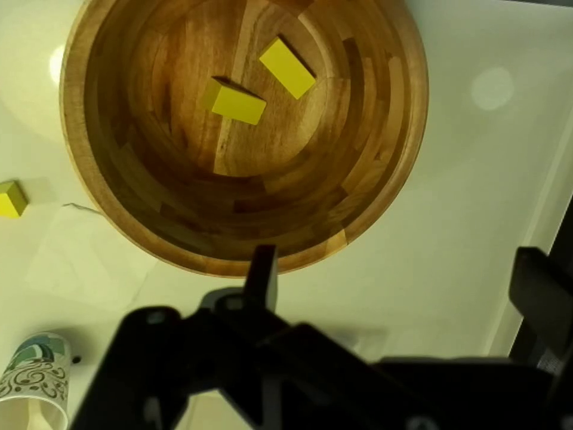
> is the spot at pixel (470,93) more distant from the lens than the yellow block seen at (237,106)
Yes
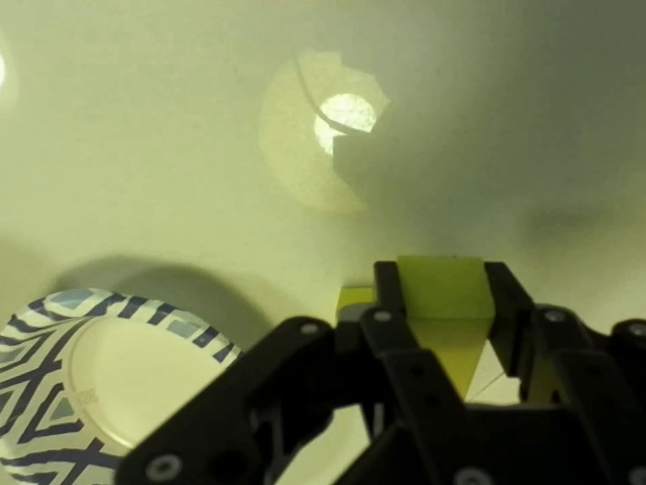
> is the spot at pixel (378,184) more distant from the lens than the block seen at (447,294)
Yes
